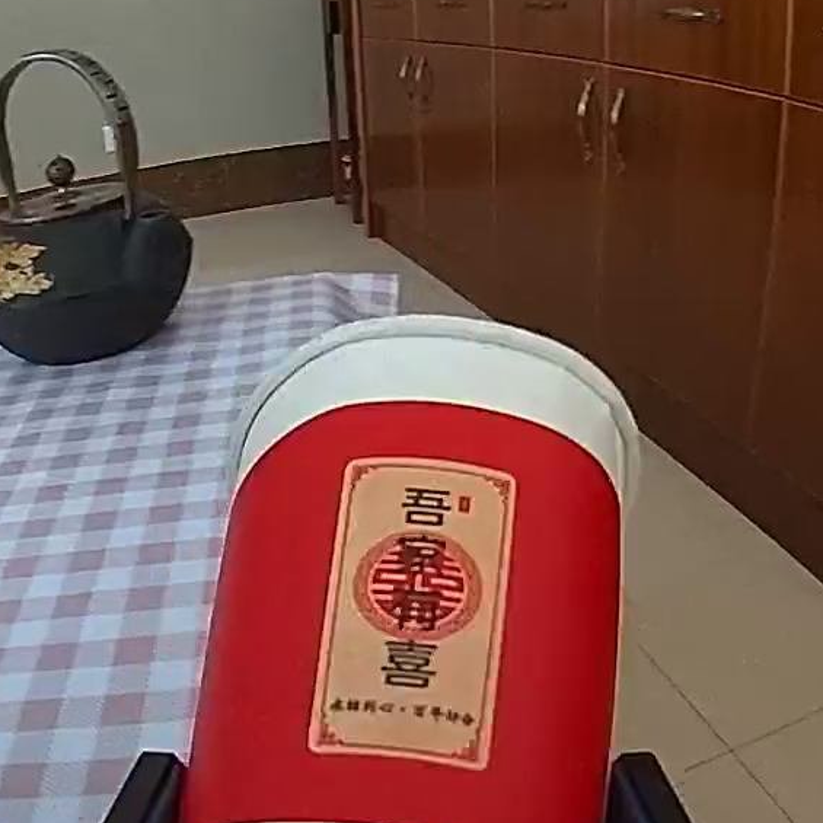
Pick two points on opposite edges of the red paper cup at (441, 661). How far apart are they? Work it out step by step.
Real size ≈ 5.0 cm
Edge pixels: (210, 636), (615, 680)
Apparent size = √((615 - 210)² + (680 - 636)²) = 407 px
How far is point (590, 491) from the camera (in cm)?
11.6
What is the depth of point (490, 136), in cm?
153.9
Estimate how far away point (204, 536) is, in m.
0.351
